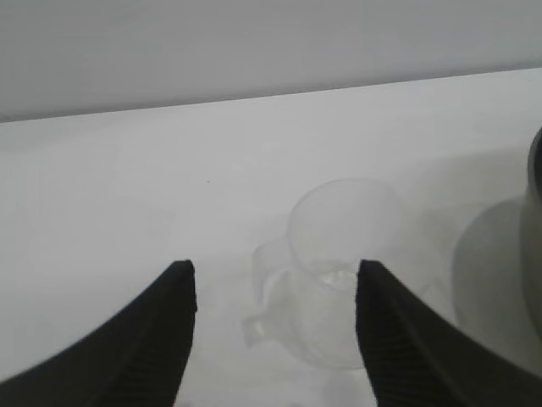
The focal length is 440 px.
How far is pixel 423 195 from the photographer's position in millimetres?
325

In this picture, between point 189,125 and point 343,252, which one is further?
point 189,125

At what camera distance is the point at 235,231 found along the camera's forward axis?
0.980ft

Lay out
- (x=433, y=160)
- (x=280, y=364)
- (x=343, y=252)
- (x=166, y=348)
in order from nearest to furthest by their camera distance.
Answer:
(x=166, y=348) < (x=280, y=364) < (x=343, y=252) < (x=433, y=160)

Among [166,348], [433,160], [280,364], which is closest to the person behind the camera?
[166,348]

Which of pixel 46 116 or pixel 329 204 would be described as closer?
pixel 329 204

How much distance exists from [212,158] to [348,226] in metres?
0.125

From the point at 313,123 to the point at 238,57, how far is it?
9.8 centimetres

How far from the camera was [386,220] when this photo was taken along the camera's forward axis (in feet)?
1.005

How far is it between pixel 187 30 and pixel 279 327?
274 millimetres

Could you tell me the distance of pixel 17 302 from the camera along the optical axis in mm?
257

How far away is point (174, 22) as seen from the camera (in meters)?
0.383

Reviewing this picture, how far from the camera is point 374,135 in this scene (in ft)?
1.246

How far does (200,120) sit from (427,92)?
0.222 m

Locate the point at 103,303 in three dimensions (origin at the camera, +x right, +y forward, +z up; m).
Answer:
(-0.101, 0.257, -0.065)

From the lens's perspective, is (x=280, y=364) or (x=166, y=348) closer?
(x=166, y=348)

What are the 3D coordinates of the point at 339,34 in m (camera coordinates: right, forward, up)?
(0.060, 0.419, 0.151)

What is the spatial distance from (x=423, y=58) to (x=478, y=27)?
2.29 inches

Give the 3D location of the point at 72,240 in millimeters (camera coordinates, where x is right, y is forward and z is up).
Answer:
(-135, 291, -32)

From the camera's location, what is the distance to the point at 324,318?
0.819 feet

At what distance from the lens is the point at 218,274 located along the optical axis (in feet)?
0.894

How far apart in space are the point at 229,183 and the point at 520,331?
0.211 metres

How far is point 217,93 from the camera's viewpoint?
0.430 m
